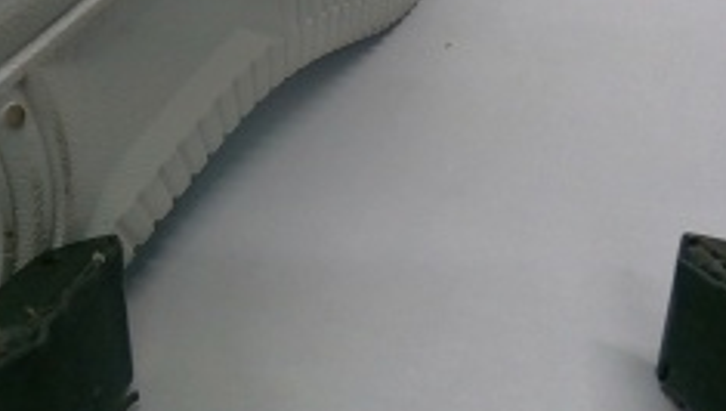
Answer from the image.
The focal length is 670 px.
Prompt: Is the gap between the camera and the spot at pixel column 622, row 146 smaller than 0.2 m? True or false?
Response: true

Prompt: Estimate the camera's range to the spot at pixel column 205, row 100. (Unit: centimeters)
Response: around 11.0 cm

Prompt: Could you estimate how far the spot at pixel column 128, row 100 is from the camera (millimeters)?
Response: around 93 mm

